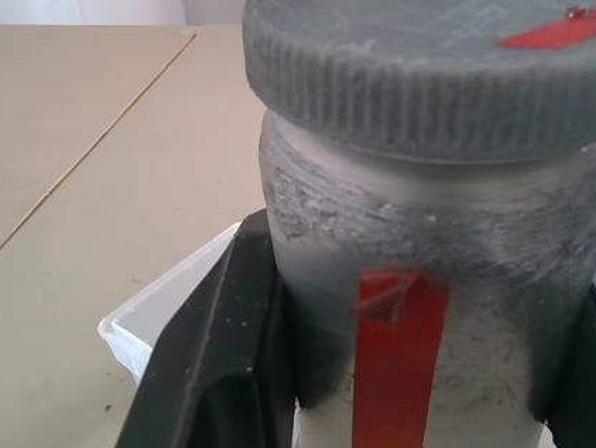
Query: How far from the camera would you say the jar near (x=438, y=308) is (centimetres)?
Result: 5.9 cm
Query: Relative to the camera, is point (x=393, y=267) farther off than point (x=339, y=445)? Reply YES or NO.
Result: NO
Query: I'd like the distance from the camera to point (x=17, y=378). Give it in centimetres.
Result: 26.9 cm
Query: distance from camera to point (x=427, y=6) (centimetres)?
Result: 5.9 cm
